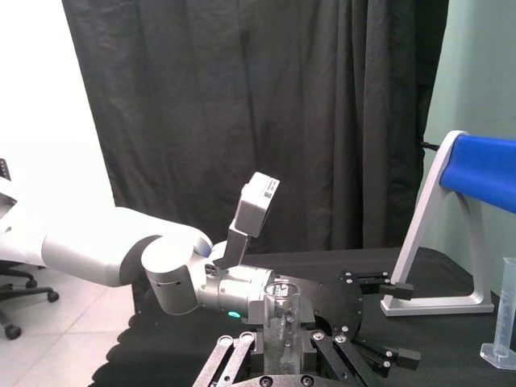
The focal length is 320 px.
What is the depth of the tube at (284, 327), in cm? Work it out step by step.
Real span ≈ 1.7 cm
Endpoints: (264, 327), (301, 327)
Apparent span = 301 - 264 = 37 px
Distance = focal length · real span / apparent span = 320 · 1.7 / 37 = 14.7 cm
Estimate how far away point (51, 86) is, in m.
1.606
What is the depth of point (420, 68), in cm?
92.8
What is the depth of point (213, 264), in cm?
32.9
